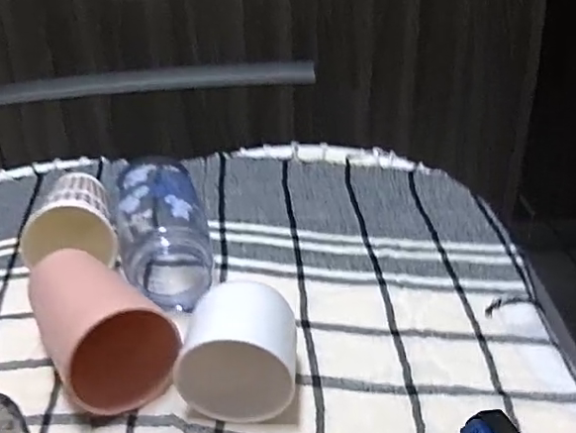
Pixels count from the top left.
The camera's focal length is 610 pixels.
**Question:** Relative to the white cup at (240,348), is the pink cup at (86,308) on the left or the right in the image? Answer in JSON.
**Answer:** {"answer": "left"}

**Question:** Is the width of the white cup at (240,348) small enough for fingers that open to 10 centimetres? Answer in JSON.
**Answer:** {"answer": true}

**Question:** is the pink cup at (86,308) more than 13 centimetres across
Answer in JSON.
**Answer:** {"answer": false}

